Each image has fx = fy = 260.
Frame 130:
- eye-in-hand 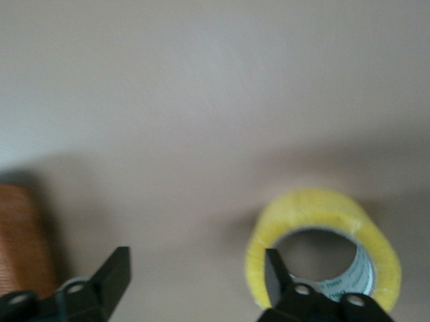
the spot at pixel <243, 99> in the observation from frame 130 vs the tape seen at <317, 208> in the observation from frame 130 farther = The spot at pixel <243, 99> in the observation from frame 130.
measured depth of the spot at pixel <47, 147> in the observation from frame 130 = 313 mm.
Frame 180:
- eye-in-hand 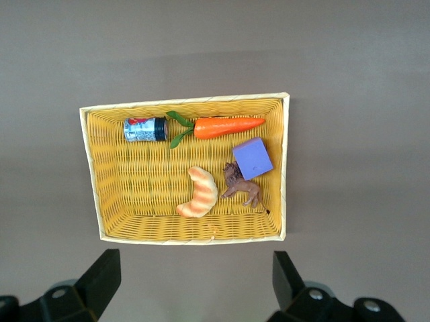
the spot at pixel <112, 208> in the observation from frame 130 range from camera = 300 mm.
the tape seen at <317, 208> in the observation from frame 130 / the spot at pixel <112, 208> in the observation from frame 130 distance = 224 mm.
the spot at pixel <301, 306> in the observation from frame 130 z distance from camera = 98 mm.
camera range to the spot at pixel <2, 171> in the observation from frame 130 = 338 mm.
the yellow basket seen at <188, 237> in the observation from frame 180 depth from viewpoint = 543 mm.
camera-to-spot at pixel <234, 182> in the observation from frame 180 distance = 535 mm.
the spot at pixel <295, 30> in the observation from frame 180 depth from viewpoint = 500 mm.
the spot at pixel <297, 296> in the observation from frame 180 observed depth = 106 mm.
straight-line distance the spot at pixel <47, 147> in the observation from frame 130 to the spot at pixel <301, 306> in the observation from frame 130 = 326 mm.
